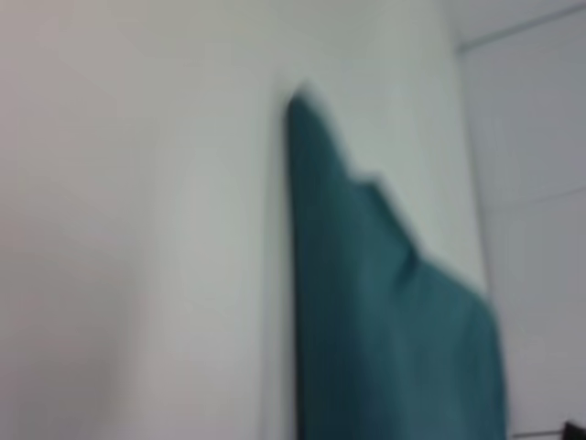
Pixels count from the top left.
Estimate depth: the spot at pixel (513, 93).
42.6in.
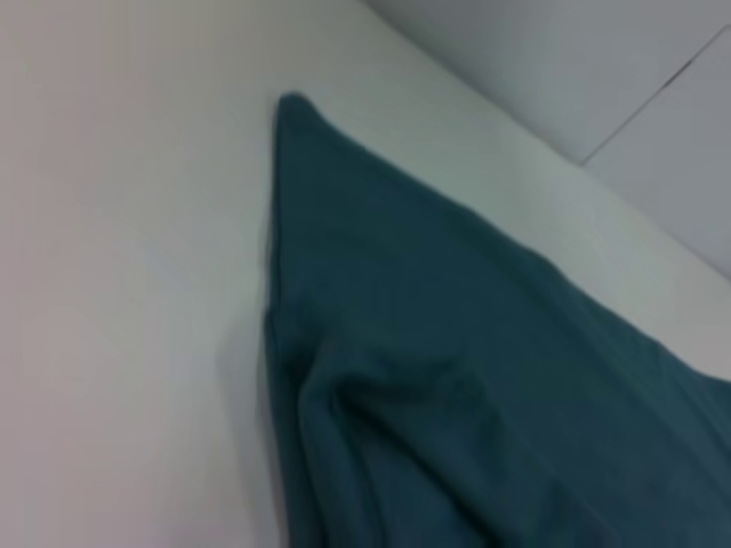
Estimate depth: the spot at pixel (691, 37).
33.4in.
